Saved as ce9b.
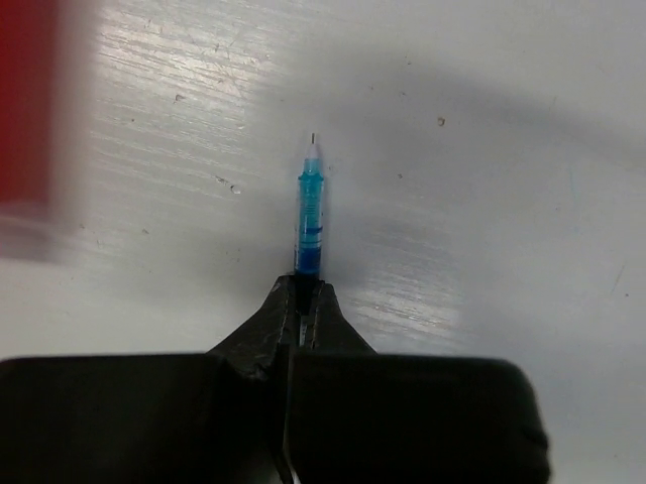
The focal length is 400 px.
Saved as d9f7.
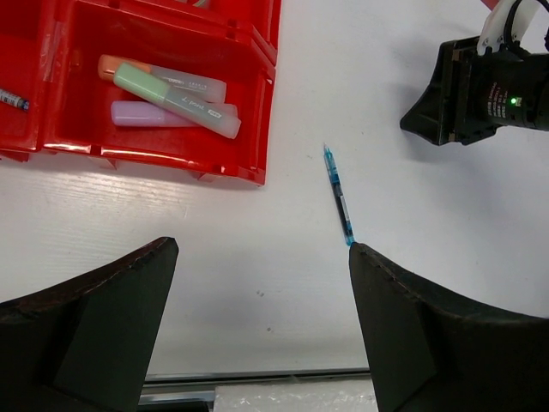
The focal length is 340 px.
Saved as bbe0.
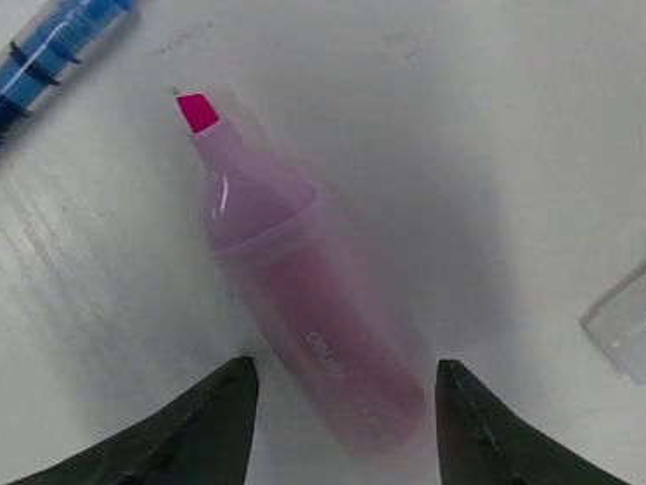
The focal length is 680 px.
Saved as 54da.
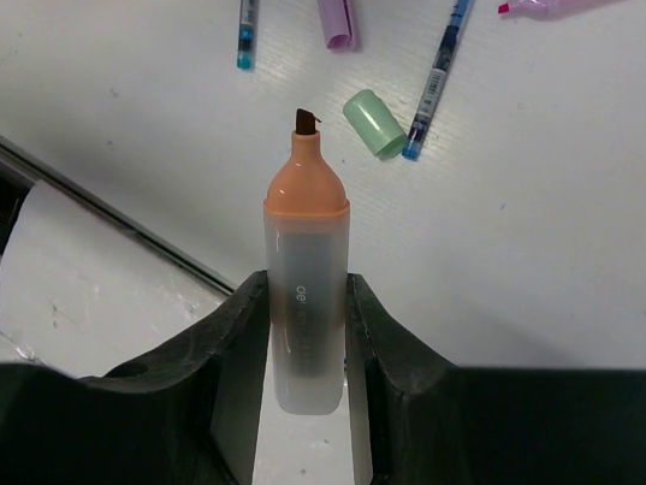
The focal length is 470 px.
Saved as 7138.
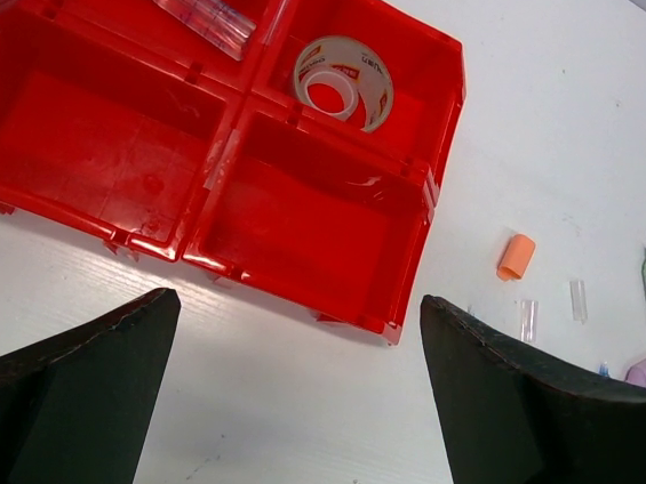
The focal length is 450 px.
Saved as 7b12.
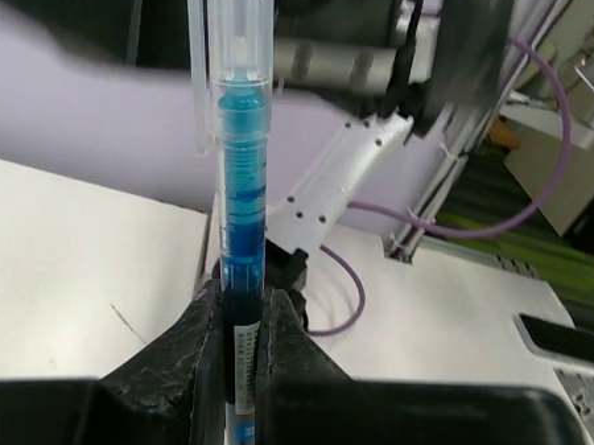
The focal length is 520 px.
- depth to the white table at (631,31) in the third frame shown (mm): 125
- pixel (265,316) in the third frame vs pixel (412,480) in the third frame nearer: pixel (265,316) in the third frame
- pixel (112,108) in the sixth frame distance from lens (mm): 689
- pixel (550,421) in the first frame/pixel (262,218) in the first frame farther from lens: pixel (550,421) in the first frame
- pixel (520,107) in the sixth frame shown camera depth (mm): 725
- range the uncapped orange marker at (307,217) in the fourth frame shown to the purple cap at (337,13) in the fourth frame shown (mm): 223
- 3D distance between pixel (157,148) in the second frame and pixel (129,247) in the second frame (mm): 99
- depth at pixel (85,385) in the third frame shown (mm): 145
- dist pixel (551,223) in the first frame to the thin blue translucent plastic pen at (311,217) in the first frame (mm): 91
